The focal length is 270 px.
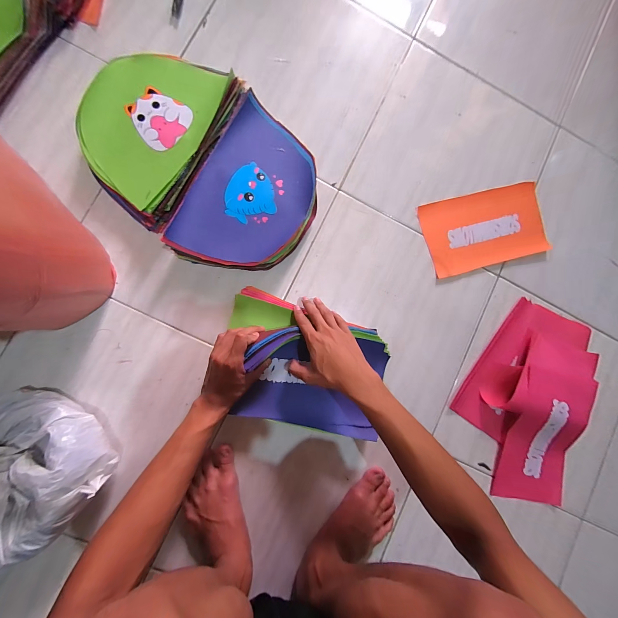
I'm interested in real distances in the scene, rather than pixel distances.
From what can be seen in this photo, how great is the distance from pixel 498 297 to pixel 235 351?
56.4 centimetres

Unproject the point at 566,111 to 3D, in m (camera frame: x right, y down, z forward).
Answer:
(0.611, -0.471, 0.648)

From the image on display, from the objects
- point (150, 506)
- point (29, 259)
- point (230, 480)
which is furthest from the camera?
point (230, 480)

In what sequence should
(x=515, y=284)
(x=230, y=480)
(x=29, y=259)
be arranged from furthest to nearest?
(x=515, y=284)
(x=230, y=480)
(x=29, y=259)

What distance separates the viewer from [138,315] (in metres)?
0.513

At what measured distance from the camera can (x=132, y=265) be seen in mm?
518

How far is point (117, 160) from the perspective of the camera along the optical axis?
0.477 metres

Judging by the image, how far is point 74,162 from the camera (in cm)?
51.7

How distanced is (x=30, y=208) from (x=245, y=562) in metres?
0.585

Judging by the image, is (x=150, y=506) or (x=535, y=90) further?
(x=535, y=90)

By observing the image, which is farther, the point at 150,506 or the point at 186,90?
the point at 186,90

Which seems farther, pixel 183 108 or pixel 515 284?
pixel 515 284

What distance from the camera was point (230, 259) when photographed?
0.497m

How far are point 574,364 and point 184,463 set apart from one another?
773 mm

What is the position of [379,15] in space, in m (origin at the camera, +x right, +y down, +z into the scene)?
(0.157, -0.655, 0.609)

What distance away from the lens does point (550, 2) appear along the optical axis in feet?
2.218

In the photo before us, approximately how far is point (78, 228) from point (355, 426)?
1.832ft

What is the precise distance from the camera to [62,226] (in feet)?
1.249

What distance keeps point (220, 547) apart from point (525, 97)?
113.7cm

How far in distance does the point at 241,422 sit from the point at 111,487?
9.91 inches

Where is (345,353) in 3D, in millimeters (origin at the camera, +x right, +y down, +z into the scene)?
(56, 68, 418)

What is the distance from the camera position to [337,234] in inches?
22.32

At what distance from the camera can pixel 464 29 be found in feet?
2.112
